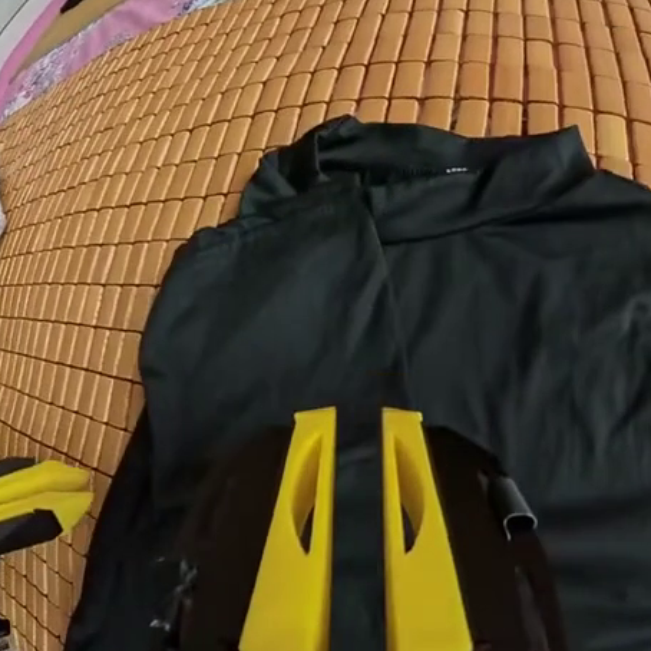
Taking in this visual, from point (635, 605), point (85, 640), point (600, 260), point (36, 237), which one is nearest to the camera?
point (635, 605)

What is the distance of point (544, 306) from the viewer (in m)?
0.22

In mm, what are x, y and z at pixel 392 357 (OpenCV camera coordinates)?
(42, 20, 255)

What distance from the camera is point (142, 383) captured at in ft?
1.02

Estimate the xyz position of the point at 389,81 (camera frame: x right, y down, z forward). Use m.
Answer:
(0.049, -0.212, 0.321)

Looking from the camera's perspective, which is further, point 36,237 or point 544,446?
point 36,237

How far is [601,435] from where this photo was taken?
187 mm

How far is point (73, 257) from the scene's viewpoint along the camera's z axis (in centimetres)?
42.7

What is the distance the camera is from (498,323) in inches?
9.14

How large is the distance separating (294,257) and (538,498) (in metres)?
0.23

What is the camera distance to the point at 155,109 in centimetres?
45.1

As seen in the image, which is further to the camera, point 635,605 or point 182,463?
point 182,463

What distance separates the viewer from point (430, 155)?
0.27 metres

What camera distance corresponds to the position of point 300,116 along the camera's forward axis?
1.142 ft

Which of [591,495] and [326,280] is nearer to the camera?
[591,495]

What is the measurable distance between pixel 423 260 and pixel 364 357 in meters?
0.07

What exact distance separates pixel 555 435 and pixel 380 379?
0.368 feet

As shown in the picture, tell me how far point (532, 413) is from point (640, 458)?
69mm

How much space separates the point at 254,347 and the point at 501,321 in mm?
167

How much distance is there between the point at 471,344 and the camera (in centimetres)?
23.6

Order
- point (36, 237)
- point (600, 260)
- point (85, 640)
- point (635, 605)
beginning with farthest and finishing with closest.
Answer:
point (36, 237)
point (85, 640)
point (600, 260)
point (635, 605)

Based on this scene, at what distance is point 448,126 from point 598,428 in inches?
9.28

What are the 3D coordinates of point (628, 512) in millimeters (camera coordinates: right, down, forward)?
(167, 94, 165)
